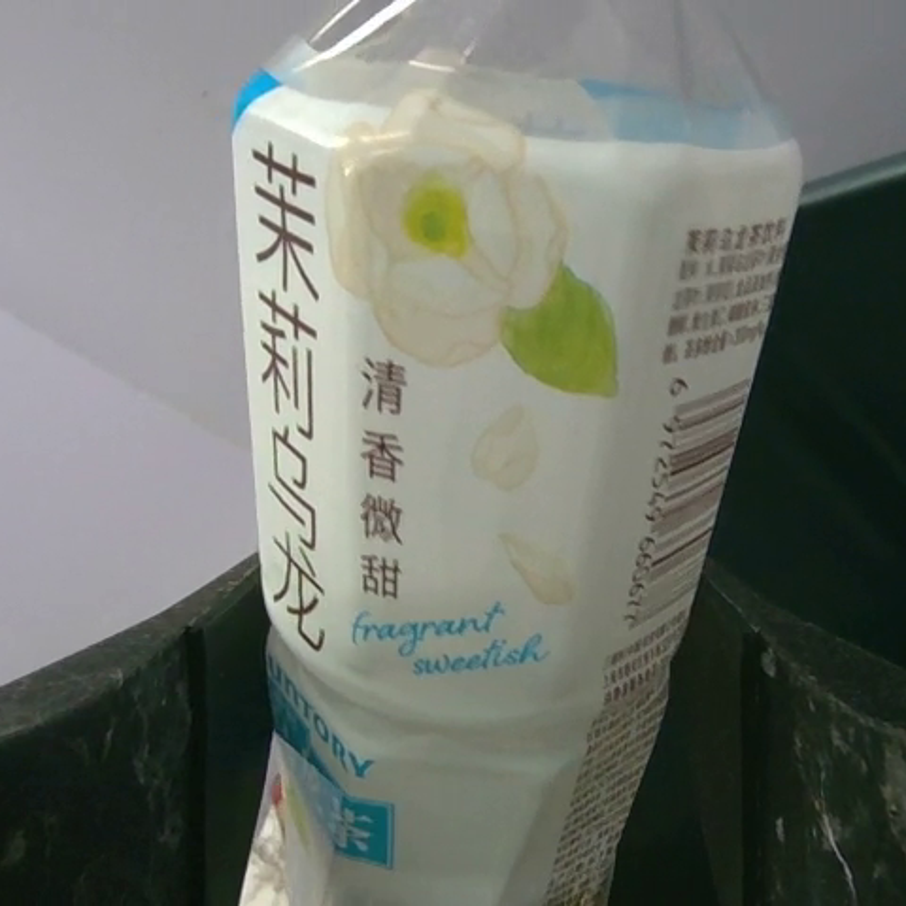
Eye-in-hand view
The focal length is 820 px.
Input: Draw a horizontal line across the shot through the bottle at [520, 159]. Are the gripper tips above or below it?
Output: below
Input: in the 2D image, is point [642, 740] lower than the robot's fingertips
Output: yes
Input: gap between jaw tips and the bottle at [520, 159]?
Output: ~0.09 m
